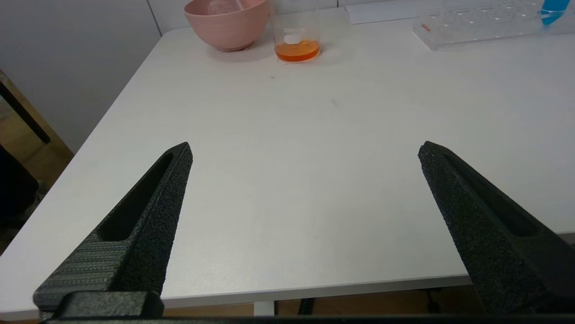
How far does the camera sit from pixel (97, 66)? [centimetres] about 70.8 cm
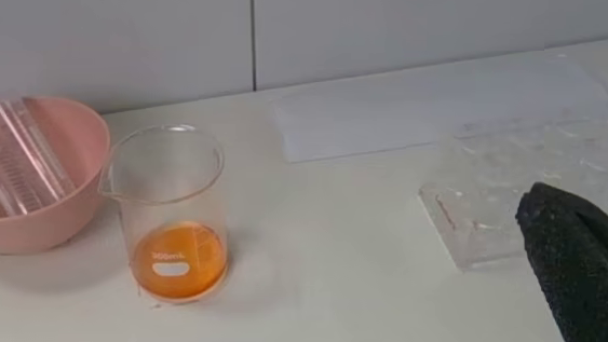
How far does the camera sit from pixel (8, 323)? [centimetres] about 48.1 cm
